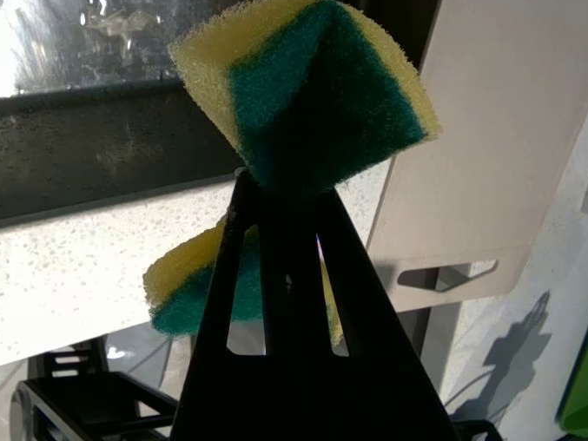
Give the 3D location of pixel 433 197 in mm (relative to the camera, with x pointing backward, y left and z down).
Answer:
(-529, -124, -21)

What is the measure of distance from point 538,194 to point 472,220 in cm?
9.2

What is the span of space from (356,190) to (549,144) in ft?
0.76

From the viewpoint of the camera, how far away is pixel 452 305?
668mm

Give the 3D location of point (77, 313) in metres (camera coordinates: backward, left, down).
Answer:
(-0.372, 0.149, 0.064)

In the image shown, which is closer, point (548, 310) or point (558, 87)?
point (558, 87)

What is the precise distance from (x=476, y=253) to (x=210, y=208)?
0.33 m

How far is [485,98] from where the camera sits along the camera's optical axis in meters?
0.51

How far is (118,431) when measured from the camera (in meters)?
0.65

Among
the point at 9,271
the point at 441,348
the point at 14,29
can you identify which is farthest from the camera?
the point at 441,348

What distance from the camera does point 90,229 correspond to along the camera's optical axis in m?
0.35

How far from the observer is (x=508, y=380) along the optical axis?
2.585ft

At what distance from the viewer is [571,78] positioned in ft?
1.82

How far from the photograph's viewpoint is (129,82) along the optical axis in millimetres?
545

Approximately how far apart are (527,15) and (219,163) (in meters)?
0.29

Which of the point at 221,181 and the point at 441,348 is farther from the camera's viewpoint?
the point at 441,348

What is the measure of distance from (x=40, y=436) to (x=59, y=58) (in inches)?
21.14

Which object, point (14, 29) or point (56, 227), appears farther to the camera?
point (14, 29)

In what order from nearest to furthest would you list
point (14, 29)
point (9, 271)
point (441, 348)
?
point (9, 271) < point (14, 29) < point (441, 348)

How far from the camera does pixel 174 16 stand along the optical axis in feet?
1.80

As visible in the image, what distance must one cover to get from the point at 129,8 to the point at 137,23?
1.5 centimetres

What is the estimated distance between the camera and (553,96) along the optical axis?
0.55 meters

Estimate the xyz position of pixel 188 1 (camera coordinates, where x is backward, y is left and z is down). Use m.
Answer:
(-0.552, 0.108, -0.221)
